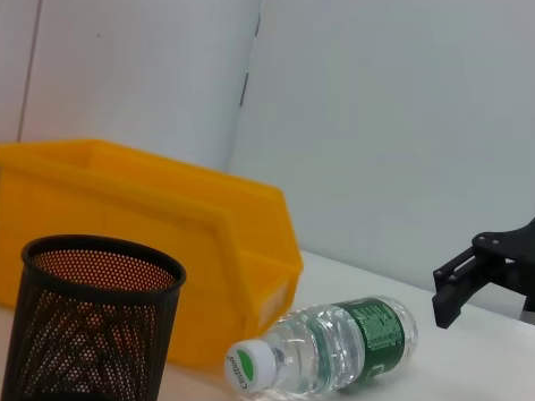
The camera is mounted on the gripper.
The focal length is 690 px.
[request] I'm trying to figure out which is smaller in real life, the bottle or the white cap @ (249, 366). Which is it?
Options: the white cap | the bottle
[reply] the white cap
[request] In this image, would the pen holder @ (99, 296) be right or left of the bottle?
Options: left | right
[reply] left
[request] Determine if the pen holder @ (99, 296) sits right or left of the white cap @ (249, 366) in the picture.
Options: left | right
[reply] left
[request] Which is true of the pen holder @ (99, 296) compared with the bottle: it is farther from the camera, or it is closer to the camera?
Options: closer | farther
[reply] closer
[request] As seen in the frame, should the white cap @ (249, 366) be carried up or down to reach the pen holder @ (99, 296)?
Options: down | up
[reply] up
